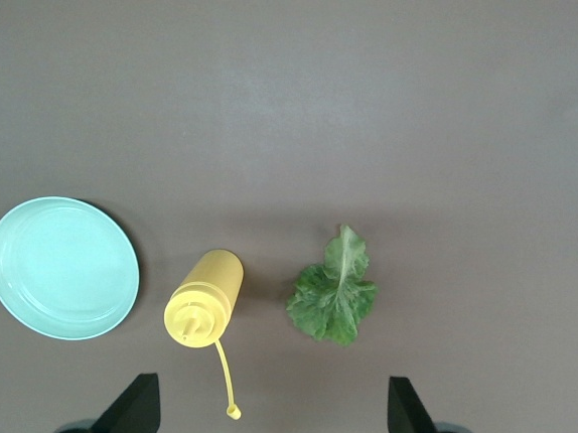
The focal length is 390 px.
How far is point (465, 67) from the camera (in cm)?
48.8
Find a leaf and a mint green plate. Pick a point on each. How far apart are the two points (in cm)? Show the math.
Leaf: pixel (331, 301), depth ~ 53.9 cm
Mint green plate: pixel (62, 264), depth ~ 53.4 cm
Difference in the image plane ~ 37.5 cm
Depth difference = 53.9 - 53.4 = 0.5 cm
Straight-line distance = sqrt(difference in the image plane**2 + depth difference**2) = sqrt(37.5**2 + 0.5**2) = 37.5 cm
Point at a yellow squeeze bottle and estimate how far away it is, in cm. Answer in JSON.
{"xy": [198, 309], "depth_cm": 37.7}
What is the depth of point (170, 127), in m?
0.500
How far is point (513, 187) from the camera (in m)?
0.523
